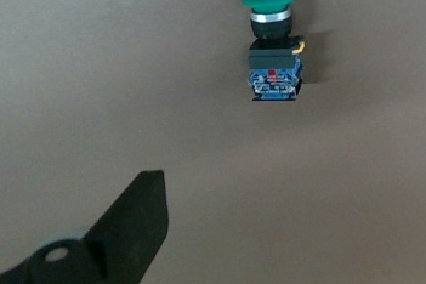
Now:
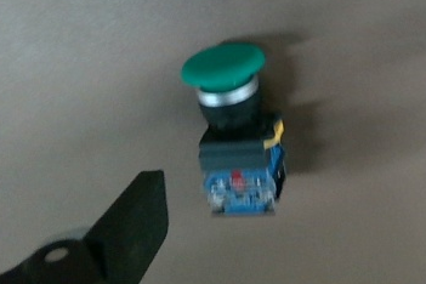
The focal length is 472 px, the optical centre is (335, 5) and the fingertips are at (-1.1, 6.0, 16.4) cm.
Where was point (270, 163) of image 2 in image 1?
[294, 67]
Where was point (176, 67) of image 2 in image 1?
[234, 0]
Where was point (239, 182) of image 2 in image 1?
[273, 78]
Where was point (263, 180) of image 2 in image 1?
[290, 77]
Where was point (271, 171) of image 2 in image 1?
[294, 72]
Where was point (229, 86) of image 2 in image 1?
[272, 10]
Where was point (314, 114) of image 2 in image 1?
[326, 40]
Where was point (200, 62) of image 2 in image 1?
out of view
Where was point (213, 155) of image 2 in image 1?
[257, 57]
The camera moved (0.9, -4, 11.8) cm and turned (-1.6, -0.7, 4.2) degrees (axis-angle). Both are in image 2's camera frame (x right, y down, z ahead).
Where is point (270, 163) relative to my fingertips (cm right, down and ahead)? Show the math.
In image 1: (294, 67)
Lens distortion: small
Corrected for the turn = (294, 67) rotated by (1.6, 0.7, -4.2) degrees = (304, 56)
Shift in y = 56 - 163 = -107 px
Pixels from centre = 56 - 5 = 51 px
Depth = (focal length * move down - pixels from centre * move ahead) / shift = (472 * (-4) - 51 * 11.8) / (-107) = (-1888 - 601.8) / (-107) = -2489.8 / (-107) = 23.3 cm
Right of the camera = (x - centre x) * depth / focal length = (270 - 335) * 23.3 / 472 = -3.2 cm
Down from the camera = (y - centre y) * depth / focal length = (163 - 5) * 23.3 / 472 = 7.8 cm
Offset = (right, down, depth) - fingertips = (-3.2, 7.8, 23.3) - (-1.1, 6.0, 16.4) = (-2.1, 1.8, 6.9) cm
Would closing now pinch that exact spot? no
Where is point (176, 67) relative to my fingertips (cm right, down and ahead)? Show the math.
In image 1: (234, 0)
Lens distortion: small
Corrected for the turn = (234, 0) rotated by (1.6, 0.7, -4.2) degrees = (239, -6)
Shift in y = -6 - 67 = -73 px
Pixels from centre = -6 - 5 = -11 px
Depth = (focal length * move down - pixels from centre * move ahead) / shift = (472 * (-4) - (-11) * 11.8) / (-73) = (-1888 - (-129.8)) / (-73) = -1758.2 / (-73) = 24.1 cm
Right of the camera = (x - centre x) * depth / focal length = (176 - 335) * 24.1 / 472 = -8.1 cm
Down from the camera = (y - centre y) * depth / focal length = (67 - 5) * 24.1 / 472 = 3.2 cm
Offset = (right, down, depth) - fingertips = (-8.1, 3.2, 24.1) - (-1.1, 6.0, 16.4) = (-7.0, -2.8, 7.7) cm
Would closing now pinch that exact spot? no
